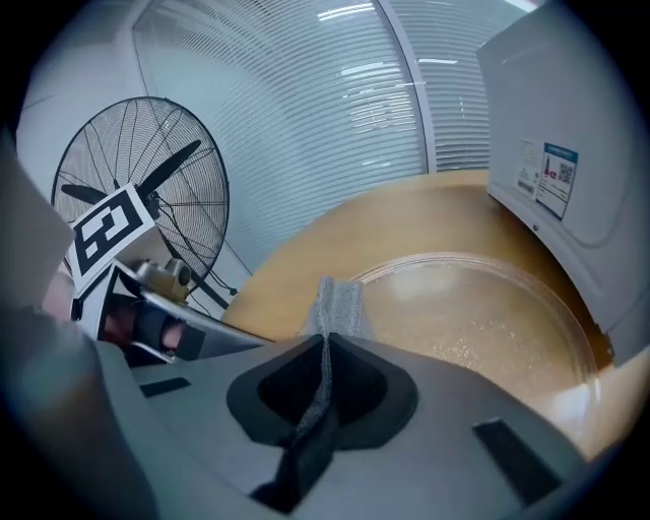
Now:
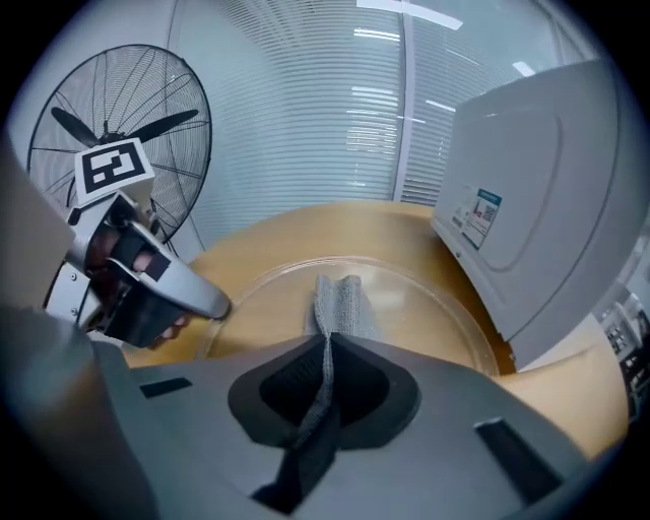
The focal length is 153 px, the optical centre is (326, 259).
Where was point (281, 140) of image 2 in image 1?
[292, 143]
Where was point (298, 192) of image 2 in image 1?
[324, 191]
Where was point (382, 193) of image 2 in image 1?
[414, 167]
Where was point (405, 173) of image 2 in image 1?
[434, 139]
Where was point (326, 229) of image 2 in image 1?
[373, 225]
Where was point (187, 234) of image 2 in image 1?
[229, 261]
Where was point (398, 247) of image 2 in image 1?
[464, 229]
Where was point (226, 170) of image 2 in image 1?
[247, 189]
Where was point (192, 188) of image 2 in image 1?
[220, 215]
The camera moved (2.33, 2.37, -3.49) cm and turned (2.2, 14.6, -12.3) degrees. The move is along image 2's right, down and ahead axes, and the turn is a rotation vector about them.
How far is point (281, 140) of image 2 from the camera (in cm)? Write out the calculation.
Same point in image 1: (292, 143)
Lens distortion: too large to triangulate
Depth ≈ 49.4 cm
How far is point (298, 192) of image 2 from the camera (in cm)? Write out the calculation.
Same point in image 1: (324, 191)
Lens distortion: small
Without the rotation = (324, 191) rotated by (-2.2, -14.6, 12.3) degrees = (299, 193)
Parallax in x = 299 - 298 = 1 px, too small to triangulate
Depth ≈ 61.5 cm
